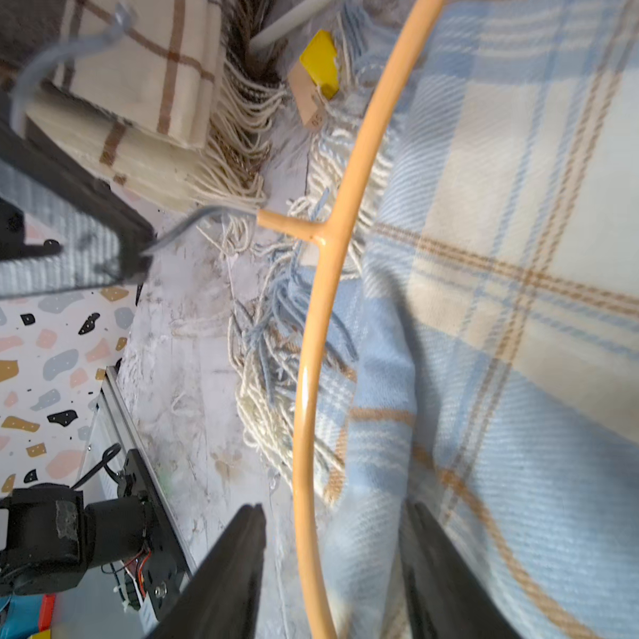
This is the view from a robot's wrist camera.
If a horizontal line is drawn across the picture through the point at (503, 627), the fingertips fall above it.
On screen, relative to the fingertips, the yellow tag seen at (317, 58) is higher.
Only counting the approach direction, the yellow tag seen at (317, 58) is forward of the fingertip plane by 30.6 centimeters.
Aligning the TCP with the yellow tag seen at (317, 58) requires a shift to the left.
